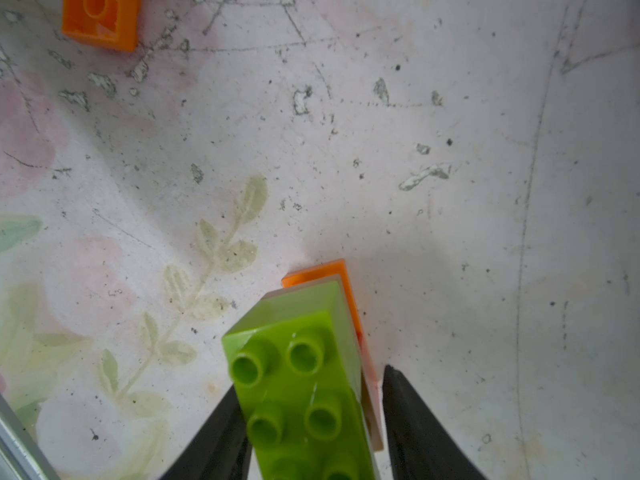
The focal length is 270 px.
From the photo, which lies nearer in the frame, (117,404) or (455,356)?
(455,356)

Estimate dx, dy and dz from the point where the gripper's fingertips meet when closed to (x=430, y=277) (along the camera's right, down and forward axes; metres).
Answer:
(0.053, -0.032, 0.034)

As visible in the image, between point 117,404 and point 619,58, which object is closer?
point 619,58

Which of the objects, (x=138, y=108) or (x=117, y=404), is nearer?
(x=138, y=108)

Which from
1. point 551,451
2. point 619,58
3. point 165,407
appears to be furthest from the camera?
point 165,407

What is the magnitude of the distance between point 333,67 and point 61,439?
269 mm

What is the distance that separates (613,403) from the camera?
12.5 centimetres

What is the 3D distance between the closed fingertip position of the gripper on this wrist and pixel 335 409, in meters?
0.030

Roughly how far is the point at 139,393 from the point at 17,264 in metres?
0.106

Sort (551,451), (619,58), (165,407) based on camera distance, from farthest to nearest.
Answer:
(165,407) > (551,451) > (619,58)

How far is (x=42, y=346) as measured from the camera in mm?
169

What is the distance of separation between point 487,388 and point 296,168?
13.7cm

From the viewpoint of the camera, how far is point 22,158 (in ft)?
0.507

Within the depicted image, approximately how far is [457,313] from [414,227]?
0.142 ft

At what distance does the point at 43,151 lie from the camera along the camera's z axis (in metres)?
0.152

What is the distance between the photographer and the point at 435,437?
6.6 cm

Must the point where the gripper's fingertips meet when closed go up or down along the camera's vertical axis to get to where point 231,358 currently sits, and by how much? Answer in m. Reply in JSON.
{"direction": "up", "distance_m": 0.019}

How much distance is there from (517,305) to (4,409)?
0.318 m

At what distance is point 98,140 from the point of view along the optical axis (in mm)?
146

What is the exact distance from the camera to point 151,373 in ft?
0.525

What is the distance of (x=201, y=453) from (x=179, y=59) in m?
0.156

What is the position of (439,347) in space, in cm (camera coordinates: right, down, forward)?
(5.8, 4.9, 13.3)

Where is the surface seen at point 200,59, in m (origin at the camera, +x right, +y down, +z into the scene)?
(-0.060, -0.084, 0.132)

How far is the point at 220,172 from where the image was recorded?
0.138 metres

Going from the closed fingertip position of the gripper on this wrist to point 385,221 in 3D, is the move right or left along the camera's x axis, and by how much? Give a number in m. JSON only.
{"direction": "right", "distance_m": 0.032}

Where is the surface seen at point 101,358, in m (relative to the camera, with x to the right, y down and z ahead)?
(-0.134, 0.067, 0.164)

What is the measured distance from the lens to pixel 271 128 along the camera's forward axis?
0.132m
